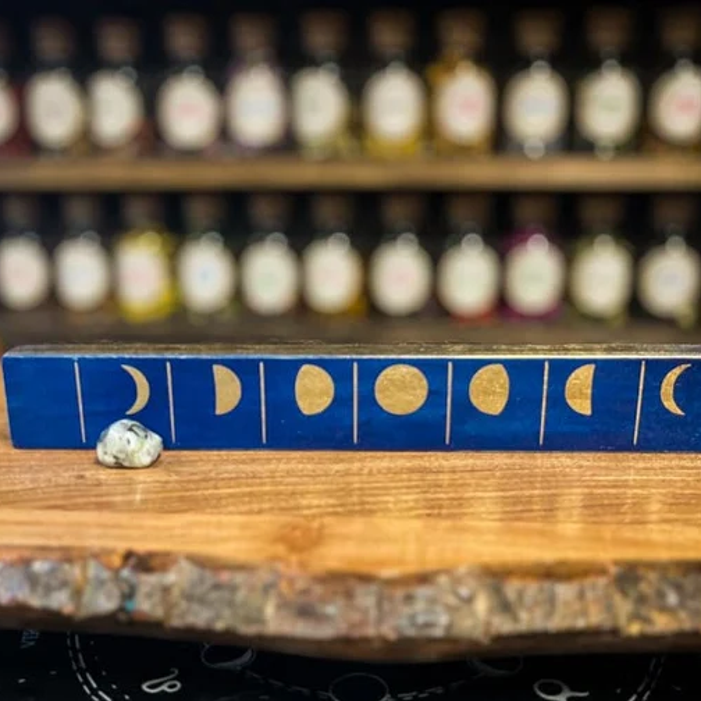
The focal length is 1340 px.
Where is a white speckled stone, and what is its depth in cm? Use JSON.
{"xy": [128, 445], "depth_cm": 53.4}
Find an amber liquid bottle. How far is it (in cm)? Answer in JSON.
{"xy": [394, 91], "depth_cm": 77.1}
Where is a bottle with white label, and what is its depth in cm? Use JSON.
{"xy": [608, 88], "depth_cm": 76.5}
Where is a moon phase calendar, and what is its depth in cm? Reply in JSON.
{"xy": [376, 395], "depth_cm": 54.1}
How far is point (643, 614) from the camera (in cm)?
45.8
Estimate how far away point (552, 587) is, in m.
0.459
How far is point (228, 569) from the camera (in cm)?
46.4
